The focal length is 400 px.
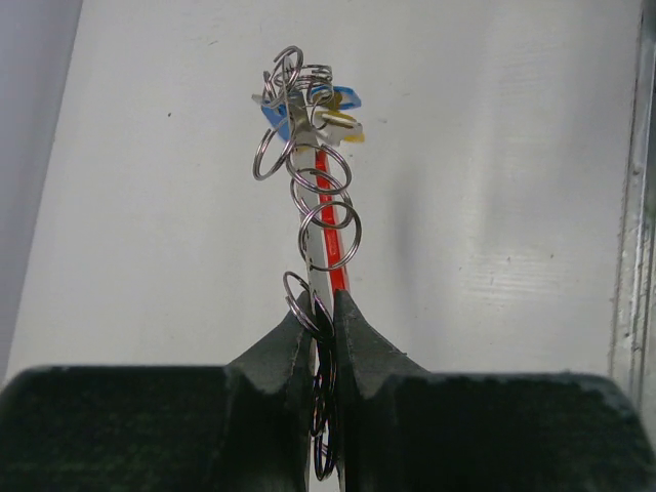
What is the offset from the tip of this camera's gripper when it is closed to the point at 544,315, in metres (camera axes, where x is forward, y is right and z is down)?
(0.138, 0.156, 0.029)

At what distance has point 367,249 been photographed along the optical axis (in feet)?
1.161

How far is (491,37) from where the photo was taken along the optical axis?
331 mm

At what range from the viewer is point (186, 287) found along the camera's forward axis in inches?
17.28

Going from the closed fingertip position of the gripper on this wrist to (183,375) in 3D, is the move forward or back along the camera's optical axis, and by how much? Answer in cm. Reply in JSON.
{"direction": "back", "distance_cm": 11.5}

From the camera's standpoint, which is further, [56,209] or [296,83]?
[56,209]

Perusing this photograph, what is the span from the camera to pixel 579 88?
0.298 m

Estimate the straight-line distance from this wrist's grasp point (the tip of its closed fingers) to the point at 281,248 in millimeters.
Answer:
248

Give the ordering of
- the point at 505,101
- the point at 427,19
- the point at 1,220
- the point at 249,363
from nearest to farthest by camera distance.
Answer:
the point at 249,363 < the point at 505,101 < the point at 427,19 < the point at 1,220

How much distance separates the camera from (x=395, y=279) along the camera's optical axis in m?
0.339

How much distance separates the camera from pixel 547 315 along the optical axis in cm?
28.7

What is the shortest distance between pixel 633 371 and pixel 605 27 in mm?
248

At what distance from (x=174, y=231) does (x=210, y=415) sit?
45.9 centimetres

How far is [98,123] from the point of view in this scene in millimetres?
547

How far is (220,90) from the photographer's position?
1.497 feet

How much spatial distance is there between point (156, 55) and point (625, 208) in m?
0.538

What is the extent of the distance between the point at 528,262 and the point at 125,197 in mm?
459

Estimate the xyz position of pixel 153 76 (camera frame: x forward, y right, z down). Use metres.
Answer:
(0.511, -0.225, -0.223)

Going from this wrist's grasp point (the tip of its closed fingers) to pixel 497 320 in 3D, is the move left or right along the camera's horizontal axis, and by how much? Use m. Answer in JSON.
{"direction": "right", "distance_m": 0.127}

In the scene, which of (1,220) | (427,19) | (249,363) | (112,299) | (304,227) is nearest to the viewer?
(249,363)

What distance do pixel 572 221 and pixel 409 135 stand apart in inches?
5.76

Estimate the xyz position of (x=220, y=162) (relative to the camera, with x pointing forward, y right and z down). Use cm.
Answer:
(44.1, -11.8, -9.6)

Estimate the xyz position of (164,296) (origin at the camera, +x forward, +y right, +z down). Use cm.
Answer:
(45.0, -18.4, 5.3)

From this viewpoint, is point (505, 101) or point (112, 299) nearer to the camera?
point (505, 101)

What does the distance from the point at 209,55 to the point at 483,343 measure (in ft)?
1.413

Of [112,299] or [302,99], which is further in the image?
[112,299]

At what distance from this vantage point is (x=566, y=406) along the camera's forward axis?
0.032 meters
